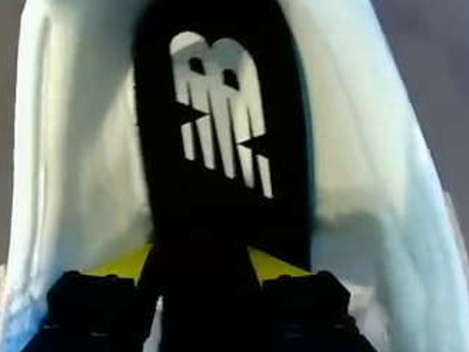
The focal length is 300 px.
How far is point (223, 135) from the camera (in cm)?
10.2
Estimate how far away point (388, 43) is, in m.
0.134
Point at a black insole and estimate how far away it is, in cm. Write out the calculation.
Position in the image: (222, 136)
Edges: (151, 207), (309, 192)
Apparent size = √((309 - 151)² + (207 - 192)²) = 159 px
Physical size ≈ 5.6 cm
Distance = focal length · physical size / apparent size = 300 · 5.6 / 159 = 10.6 cm
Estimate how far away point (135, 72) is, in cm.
10.5
